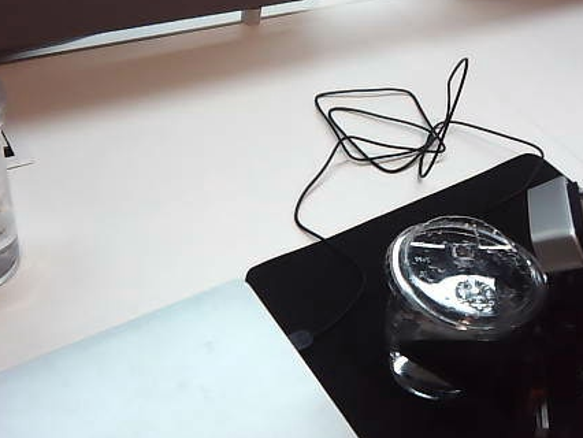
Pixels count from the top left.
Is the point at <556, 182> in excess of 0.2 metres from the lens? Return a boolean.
true
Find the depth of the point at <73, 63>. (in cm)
66.9 centimetres
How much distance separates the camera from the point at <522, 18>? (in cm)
88.9 centimetres
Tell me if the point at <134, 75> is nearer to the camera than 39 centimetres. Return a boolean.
false
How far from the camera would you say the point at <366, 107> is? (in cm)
68.9 centimetres
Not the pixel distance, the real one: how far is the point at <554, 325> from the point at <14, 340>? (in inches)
14.1 inches
